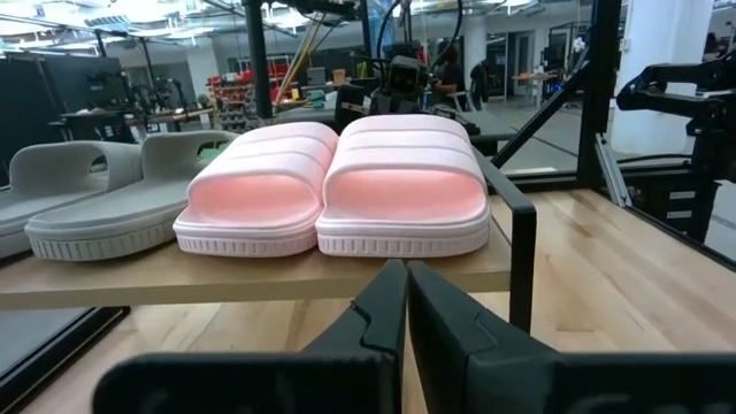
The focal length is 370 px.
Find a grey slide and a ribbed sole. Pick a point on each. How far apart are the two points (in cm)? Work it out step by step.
Grey slide: at (119, 223), depth ~ 23.8 cm
Ribbed sole: at (357, 246), depth ~ 21.1 cm
Difference across the image ~ 15.5 cm
Depth difference = 23.8 - 21.1 = 2.7 cm
Distance = sqrt(difference across the image**2 + depth difference**2) = sqrt(15.5**2 + 2.7**2) = 15.7 cm
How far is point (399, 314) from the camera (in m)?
0.072
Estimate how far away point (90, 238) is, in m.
0.230
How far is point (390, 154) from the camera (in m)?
0.229
